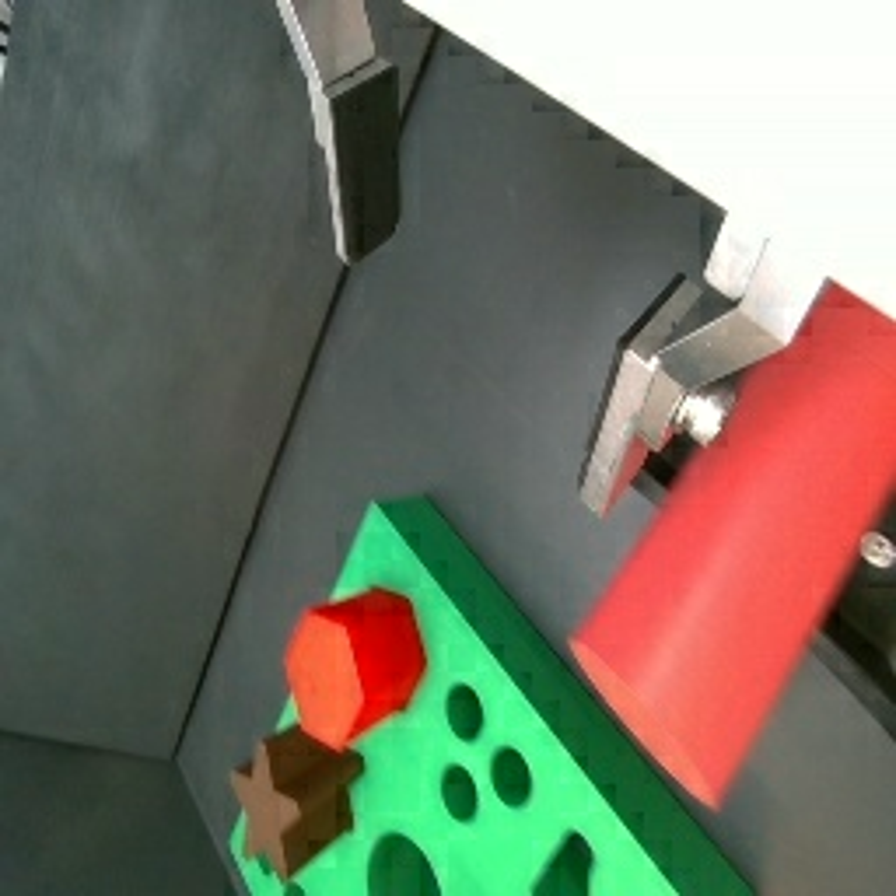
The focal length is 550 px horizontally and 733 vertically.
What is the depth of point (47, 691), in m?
0.45
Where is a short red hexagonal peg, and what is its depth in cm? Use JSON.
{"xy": [351, 663], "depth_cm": 24.9}
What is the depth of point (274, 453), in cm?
41.3
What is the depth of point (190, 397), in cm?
38.7
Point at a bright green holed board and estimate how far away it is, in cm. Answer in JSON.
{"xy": [502, 775], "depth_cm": 27.4}
